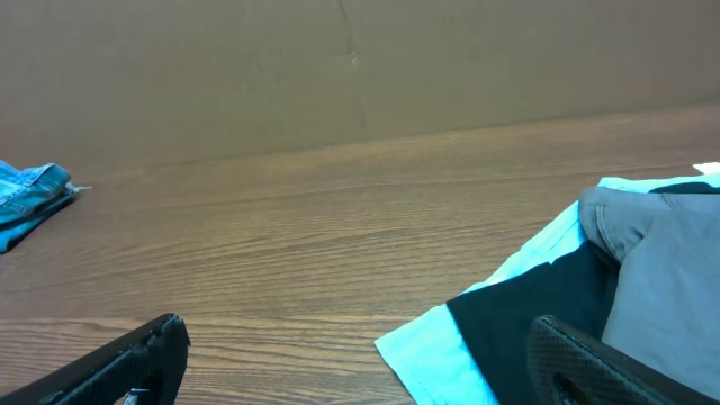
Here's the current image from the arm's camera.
Prompt: if the hand moves 10 inches straight ahead, does it still fall short of the grey trousers located at (675,259)
Response: no

Prompt: Which way should the end effector shift to line up with the black cloth located at (518,306), left or right?
Response: right

Prompt: For alignment with the grey trousers located at (675,259), what lateral step should the arm take?
Response: 8.3 inches right

